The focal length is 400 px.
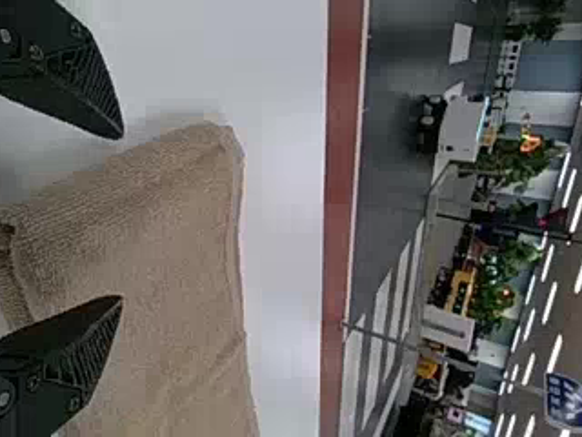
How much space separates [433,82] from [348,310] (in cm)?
338.5

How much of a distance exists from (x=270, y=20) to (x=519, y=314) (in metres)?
13.749

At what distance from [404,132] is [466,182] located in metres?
5.161

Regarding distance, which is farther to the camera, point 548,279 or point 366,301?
point 548,279

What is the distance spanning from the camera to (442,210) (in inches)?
289.32

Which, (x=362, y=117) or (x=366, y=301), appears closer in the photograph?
(x=362, y=117)

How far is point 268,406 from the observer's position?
51.5 cm

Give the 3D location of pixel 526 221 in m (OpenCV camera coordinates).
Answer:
(3.517, 0.041, 6.061)

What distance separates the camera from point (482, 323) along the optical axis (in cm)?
963.4

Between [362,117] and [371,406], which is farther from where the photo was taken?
[371,406]

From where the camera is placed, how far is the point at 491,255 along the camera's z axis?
1211.7 centimetres

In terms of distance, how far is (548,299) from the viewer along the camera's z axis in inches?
382.62

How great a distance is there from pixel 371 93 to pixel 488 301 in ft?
27.358

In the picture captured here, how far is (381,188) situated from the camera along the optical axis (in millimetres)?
3968

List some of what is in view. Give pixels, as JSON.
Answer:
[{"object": "towel", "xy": [157, 246]}]

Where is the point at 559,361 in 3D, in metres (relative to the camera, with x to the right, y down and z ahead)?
(5.035, 2.690, 7.639)

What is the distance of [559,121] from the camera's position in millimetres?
12342

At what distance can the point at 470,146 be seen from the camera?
4.633 metres
